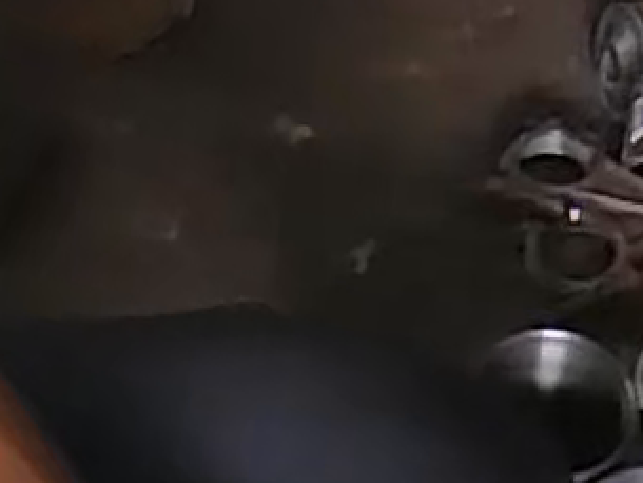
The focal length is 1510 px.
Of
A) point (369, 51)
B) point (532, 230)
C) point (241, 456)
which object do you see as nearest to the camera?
point (241, 456)

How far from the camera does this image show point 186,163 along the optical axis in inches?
37.80

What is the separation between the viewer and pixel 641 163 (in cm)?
86.0

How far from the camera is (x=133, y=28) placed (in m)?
1.010

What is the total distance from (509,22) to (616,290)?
25.0cm

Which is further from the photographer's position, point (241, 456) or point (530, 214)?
point (530, 214)

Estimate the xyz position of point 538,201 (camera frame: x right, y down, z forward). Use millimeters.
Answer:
(125, -23, 863)

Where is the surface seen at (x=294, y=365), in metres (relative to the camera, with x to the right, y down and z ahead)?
(-0.006, 0.029, 0.353)

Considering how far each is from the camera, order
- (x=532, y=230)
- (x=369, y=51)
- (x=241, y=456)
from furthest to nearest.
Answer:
(x=369, y=51) > (x=532, y=230) > (x=241, y=456)

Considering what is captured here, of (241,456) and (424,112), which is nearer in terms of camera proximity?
(241,456)

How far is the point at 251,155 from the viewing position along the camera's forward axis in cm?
94.3

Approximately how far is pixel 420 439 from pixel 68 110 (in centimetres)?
69.0

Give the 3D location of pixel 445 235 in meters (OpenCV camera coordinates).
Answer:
(0.073, -0.004, 0.883)

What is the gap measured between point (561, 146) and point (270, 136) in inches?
7.19

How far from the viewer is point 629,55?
89.3 cm

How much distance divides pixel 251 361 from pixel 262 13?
2.131 ft

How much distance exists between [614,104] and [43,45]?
1.229 feet

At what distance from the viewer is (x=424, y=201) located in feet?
2.923

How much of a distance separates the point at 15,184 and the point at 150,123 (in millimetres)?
101

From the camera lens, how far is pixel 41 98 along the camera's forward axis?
99.4 centimetres

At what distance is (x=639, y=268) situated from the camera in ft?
2.774

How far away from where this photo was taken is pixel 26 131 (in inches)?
39.24

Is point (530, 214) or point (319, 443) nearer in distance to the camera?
point (319, 443)
